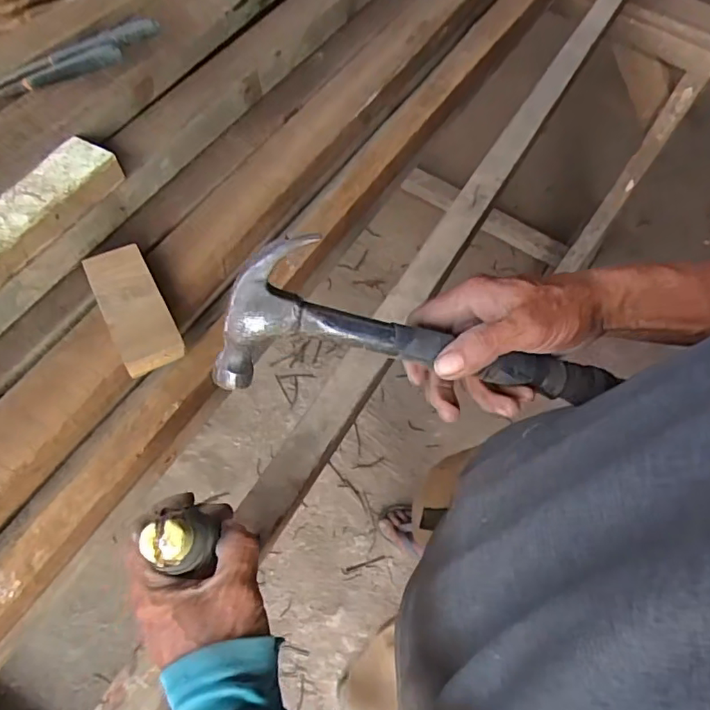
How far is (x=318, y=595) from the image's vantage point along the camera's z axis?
1177 mm

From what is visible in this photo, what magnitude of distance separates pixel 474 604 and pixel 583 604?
133 mm

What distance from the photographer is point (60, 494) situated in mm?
437

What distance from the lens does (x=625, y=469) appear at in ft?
0.830

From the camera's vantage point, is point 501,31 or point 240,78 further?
point 501,31

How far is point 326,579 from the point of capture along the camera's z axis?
119.2 centimetres

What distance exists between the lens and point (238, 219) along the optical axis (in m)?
0.563

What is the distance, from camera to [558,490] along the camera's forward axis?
30.1 cm

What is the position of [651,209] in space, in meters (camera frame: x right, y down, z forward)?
(0.982, -0.481, 1.807)

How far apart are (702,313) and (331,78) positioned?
0.515 metres

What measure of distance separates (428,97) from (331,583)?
96.8 centimetres

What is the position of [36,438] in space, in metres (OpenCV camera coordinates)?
(-0.253, 0.066, 0.434)

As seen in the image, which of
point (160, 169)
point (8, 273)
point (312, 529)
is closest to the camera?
point (8, 273)

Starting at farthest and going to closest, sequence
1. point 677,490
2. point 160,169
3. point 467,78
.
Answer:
point 467,78, point 160,169, point 677,490

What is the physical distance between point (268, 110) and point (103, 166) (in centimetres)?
22.0

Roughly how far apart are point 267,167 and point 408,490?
0.916 metres

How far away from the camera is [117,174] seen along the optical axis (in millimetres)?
508

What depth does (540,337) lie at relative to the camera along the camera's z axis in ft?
1.135

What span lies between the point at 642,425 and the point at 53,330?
470 mm

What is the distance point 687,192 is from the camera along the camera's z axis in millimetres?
1860

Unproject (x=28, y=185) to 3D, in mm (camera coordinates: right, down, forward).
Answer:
(-279, -145, 468)

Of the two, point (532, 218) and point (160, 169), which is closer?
point (160, 169)

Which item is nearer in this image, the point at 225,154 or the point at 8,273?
the point at 8,273
